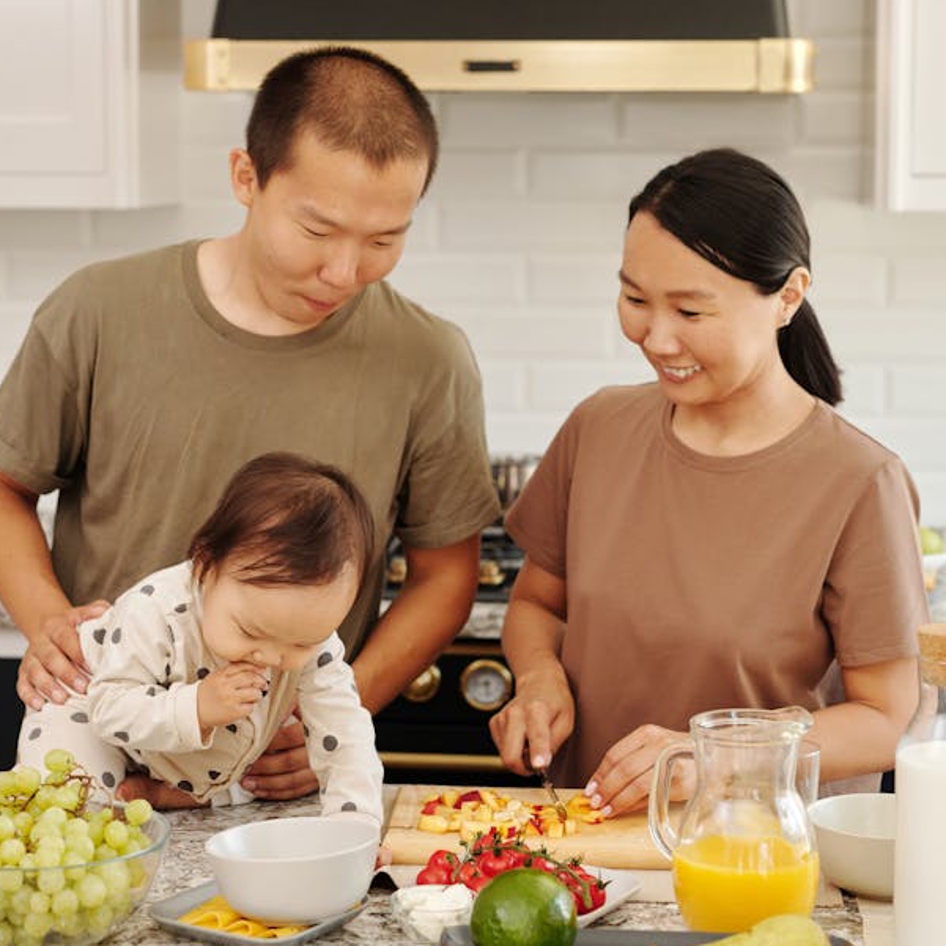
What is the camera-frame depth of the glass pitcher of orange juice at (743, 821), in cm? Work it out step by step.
Edge pixels: (733, 710), (733, 934)
Real size across the view ≈ 18.0 cm
Size in pixels = 934 - 710 = 224 px
Focal length ≈ 1960 px
Depth = focal length · real size / size in pixels = 1960 · 18.0 / 224 = 157.5 cm
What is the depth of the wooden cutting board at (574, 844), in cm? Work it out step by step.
Edge pixels: (387, 826), (648, 829)
Real size across the view ≈ 24.5 cm
Size in pixels = √((648 - 387)² + (829 - 826)²) = 261 px
Depth = focal length · real size / size in pixels = 1960 · 24.5 / 261 = 184.0 cm
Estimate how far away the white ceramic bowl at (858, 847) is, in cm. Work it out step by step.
Edge pixels: (863, 793), (863, 898)
Real size across the view ≈ 9.2 cm
Size in pixels = 898 - 793 = 105 px
Depth = focal length · real size / size in pixels = 1960 · 9.2 / 105 = 171.7 cm
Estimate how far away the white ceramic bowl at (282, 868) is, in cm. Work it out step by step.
Edge pixels: (206, 856), (380, 842)
Real size across the view ≈ 14.2 cm
Size in pixels = √((380 - 206)² + (856 - 842)²) = 175 px
Depth = focal length · real size / size in pixels = 1960 · 14.2 / 175 = 159.0 cm
